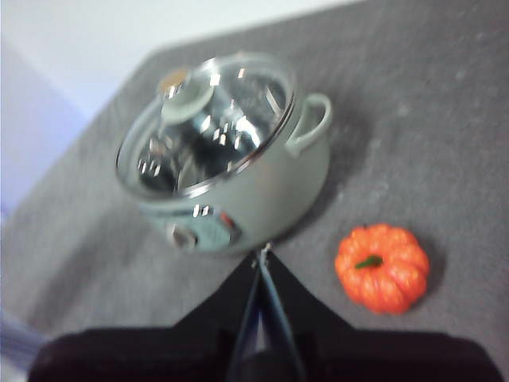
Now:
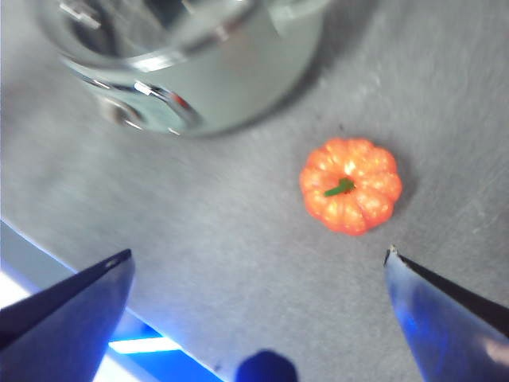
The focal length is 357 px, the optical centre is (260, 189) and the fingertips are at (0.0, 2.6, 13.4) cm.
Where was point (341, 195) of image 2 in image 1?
[373, 270]
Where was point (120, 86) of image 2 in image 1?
[182, 212]
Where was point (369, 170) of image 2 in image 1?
[392, 245]
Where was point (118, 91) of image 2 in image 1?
[180, 217]
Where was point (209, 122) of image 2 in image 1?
[248, 235]
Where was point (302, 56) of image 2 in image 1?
[319, 178]
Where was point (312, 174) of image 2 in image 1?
[344, 258]
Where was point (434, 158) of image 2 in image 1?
[454, 235]
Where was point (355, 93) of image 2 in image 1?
[369, 198]
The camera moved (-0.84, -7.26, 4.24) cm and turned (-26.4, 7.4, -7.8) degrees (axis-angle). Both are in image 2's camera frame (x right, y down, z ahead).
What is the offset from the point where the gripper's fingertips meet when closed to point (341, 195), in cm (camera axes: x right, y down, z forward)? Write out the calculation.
Same point in image 1: (373, 270)
Lens distortion: small
With the camera's turn undone = (373, 270) rotated by (26.4, -7.4, 7.8) degrees = (323, 114)
Shift in y = 114 − 195 = -81 px
Pixels from centre = 114 − 189 = -75 px
Depth = (focal length × move down − pixels from centre × move ahead) / shift = (357 × (-7.26) − (-75) × 4.24) / (-81) = (-2591.82 − (-318)) / (-81) = -2273.82 / (-81) = 28.1 cm
Right of the camera = (x − centre x) × depth / focal length = (341 − 260) × 28.1 / 357 = 6.4 cm
Down from the camera = (y − centre y) × depth / focal length = (195 − 189) × 28.1 / 357 = 0.5 cm
Offset = (right, down, depth) − fingertips = (6.4, 0.5, 28.1) − (0.0, 2.6, 13.4) = (6.4, -2.1, 14.7) cm
If I closed now, would that point be between the fingertips? no
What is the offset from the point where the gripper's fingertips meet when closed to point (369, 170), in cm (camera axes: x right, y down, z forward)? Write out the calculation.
Same point in image 1: (392, 245)
Lens distortion: small
With the camera's turn undone = (392, 245) rotated by (26.4, -7.4, 7.8) degrees = (346, 92)
Shift in y = 92 − 170 = -78 px
Pixels from centre = 92 − 189 = -97 px
Depth = (focal length × move down − pixels from centre × move ahead) / shift = (357 × (-7.26) − (-97) × 4.24) / (-78) = (-2591.82 − (-411.28)) / (-78) = -2180.54 / (-78) = 28.0 cm
Right of the camera = (x − centre x) × depth / focal length = (369 − 260) × 28.0 / 357 = 8.5 cm
Down from the camera = (y − centre y) × depth / focal length = (170 − 189) × 28.0 / 357 = -1.5 cm
Offset = (right, down, depth) − fingertips = (8.5, -1.5, 28.0) − (0.0, 2.6, 13.4) = (8.5, -4.1, 14.6) cm
If I closed now, would that point be between the fingertips? no
